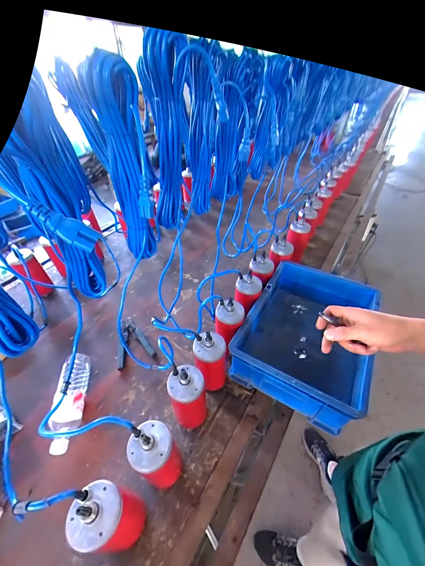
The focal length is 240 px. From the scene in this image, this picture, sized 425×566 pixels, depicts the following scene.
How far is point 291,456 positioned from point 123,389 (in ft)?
3.201

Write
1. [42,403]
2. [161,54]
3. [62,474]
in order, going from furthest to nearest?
[42,403] > [62,474] > [161,54]

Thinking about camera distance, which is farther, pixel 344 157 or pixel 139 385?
pixel 344 157

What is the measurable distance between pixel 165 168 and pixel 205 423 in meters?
0.596

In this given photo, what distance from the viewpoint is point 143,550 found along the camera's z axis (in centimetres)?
41.9

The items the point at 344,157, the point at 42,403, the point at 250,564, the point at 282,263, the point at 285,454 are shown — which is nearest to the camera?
the point at 42,403

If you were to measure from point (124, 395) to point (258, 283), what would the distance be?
47.7 centimetres

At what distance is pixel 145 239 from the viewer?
20.74 inches

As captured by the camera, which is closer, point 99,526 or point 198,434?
point 99,526

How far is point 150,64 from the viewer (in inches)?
14.90

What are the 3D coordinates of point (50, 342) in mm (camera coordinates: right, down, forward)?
(-507, 187, 736)

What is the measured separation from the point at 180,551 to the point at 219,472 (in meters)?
0.133

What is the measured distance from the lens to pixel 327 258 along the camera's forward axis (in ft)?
3.355

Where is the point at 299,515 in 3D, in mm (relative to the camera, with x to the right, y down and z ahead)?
(374, 1003, 1012)

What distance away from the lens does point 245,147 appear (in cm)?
54.7

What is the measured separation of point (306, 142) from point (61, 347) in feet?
5.250

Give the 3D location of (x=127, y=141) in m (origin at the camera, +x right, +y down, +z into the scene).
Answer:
(-0.138, -0.231, 0.384)

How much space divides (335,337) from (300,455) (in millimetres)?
1034

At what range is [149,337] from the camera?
73.6 centimetres

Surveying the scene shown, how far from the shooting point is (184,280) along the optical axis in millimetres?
946

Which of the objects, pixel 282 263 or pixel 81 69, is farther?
pixel 282 263

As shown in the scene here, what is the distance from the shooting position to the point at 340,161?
1297mm

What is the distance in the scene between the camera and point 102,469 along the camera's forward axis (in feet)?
1.670
